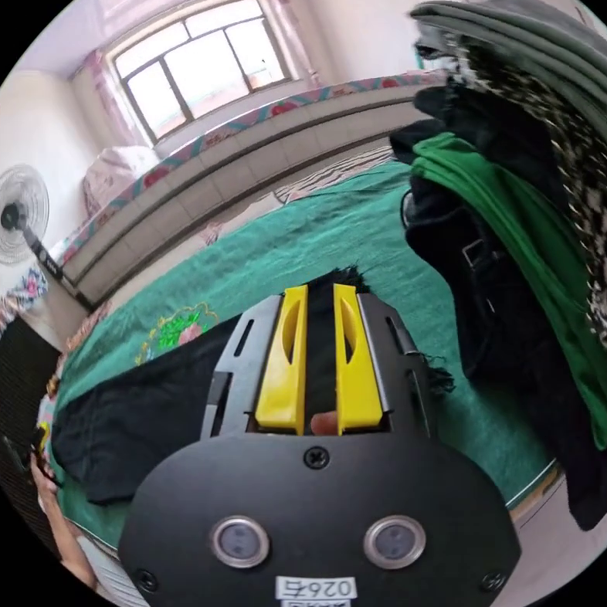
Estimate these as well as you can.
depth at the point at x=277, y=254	1216 mm
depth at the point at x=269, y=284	1069 mm
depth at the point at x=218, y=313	1086 mm
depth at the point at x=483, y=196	328 mm
